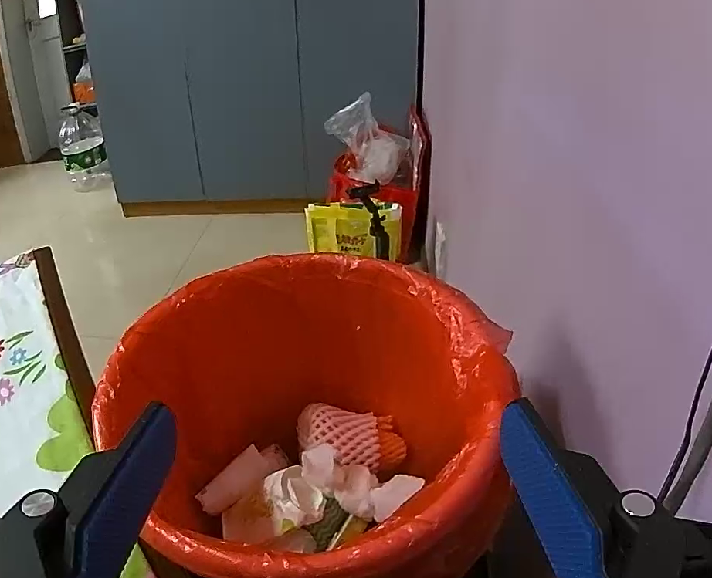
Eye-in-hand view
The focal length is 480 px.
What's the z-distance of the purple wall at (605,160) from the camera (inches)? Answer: Close to 10.3 inches.
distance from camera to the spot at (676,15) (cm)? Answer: Somewhere near 15.7 centimeters.
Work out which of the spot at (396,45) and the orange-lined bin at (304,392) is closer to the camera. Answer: The orange-lined bin at (304,392) is in front.
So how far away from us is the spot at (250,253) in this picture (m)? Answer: Maybe 1.592 meters.
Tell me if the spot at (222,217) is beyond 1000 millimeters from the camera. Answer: Yes.
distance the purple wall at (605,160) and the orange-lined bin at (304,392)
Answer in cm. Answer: That's roughly 32.2 centimeters.
